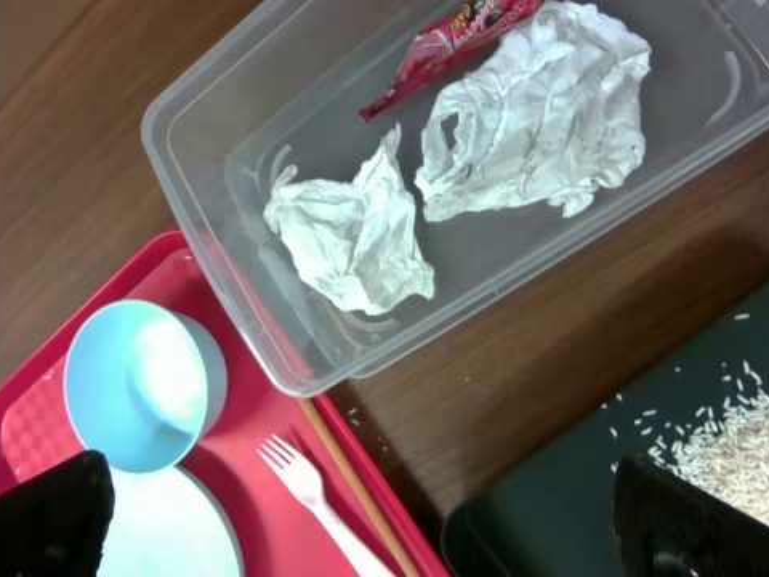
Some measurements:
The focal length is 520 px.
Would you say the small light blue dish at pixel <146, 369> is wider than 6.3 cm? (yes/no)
yes
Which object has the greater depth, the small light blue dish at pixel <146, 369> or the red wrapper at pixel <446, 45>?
the small light blue dish
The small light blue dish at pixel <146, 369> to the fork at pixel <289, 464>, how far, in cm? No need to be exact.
about 14 cm
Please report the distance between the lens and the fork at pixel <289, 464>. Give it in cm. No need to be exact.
about 36 cm
